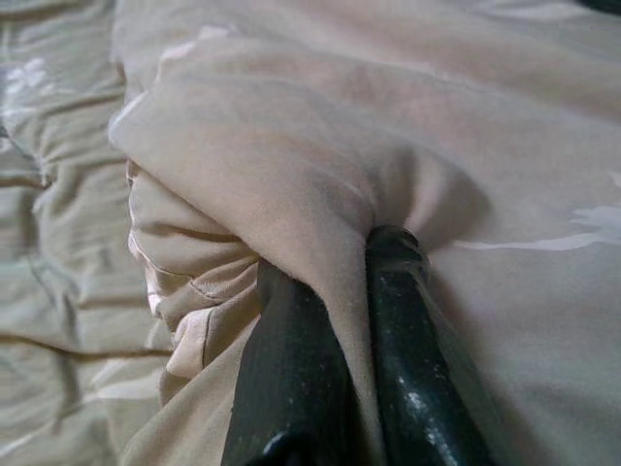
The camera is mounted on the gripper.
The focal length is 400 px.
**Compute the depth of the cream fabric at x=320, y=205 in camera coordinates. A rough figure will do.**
Its depth is about 8 centimetres.

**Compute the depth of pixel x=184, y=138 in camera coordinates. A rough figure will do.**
Its depth is about 11 centimetres.

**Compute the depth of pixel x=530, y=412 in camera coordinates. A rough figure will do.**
Its depth is about 8 centimetres.

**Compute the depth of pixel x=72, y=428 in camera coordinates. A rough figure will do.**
Its depth is about 28 centimetres.

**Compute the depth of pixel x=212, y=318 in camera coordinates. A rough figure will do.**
Its depth is about 11 centimetres.

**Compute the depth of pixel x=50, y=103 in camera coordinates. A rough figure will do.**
Its depth is about 39 centimetres.

